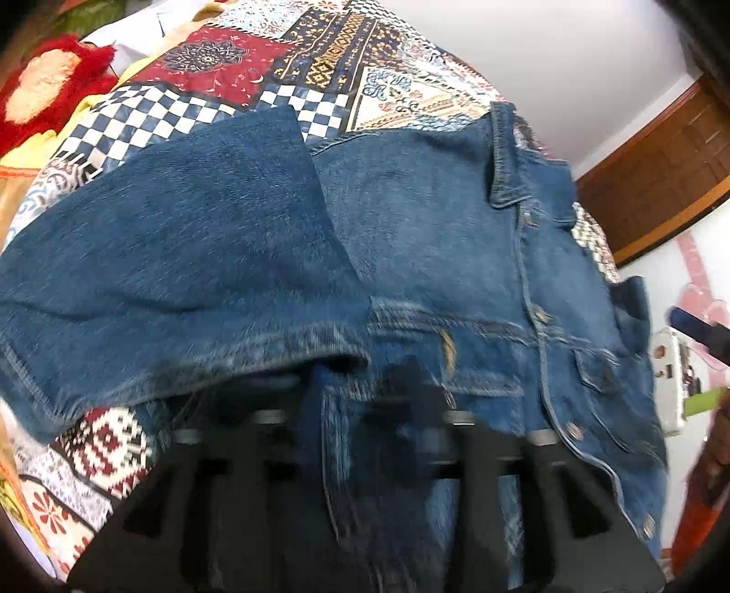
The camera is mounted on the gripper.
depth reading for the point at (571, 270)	22.2cm
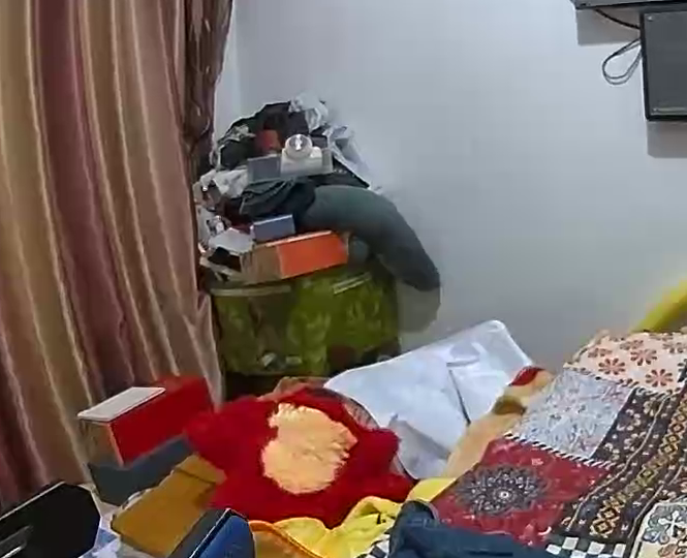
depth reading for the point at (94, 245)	186.1cm
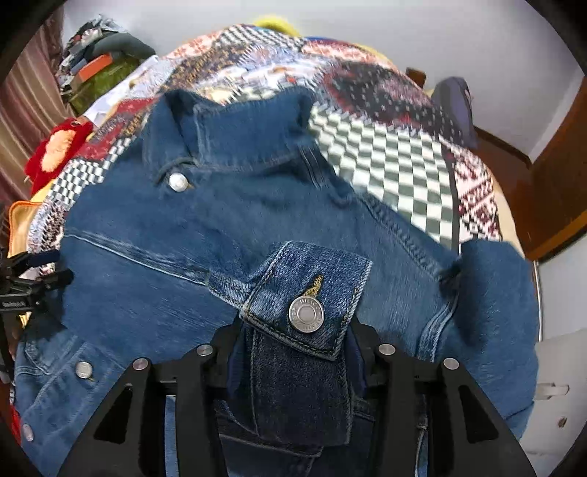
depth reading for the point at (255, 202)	18.4cm
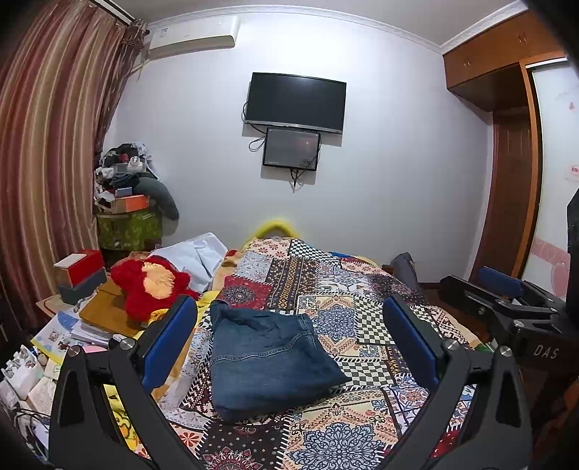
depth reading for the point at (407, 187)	173.5cm
